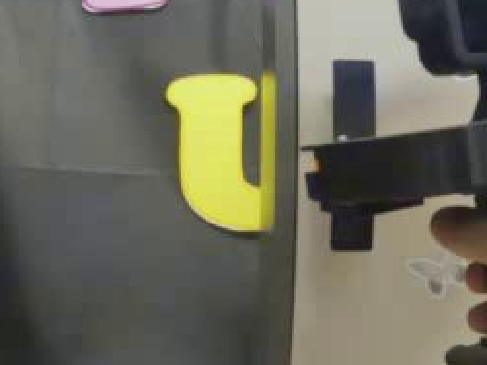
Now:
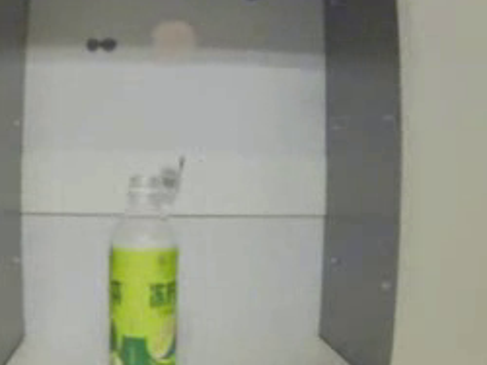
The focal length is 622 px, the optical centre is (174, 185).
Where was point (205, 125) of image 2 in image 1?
hidden
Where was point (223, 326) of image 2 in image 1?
hidden
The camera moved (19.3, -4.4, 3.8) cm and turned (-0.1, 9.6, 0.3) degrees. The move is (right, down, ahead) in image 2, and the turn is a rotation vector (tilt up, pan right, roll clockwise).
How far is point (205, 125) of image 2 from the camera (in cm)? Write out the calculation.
Match in image 1: hidden, so can't triangulate
Depth ≈ 77.8 cm
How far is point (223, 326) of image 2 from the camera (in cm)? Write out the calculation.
Match in image 1: hidden, so can't triangulate
Depth ≈ 78.1 cm
